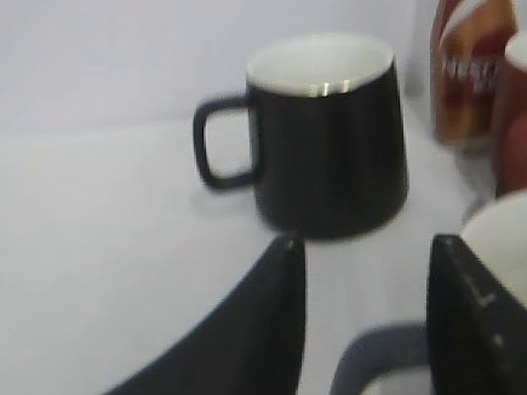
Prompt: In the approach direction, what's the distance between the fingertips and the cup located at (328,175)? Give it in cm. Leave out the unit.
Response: 16.8

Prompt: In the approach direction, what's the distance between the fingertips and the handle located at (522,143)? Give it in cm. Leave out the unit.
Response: 15.4

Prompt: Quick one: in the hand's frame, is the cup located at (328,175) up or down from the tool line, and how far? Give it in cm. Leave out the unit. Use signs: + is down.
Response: 5.8

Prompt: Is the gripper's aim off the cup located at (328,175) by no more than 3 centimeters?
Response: nope

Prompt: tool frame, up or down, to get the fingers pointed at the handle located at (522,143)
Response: down

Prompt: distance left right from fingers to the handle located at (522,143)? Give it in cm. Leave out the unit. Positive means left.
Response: -7.5

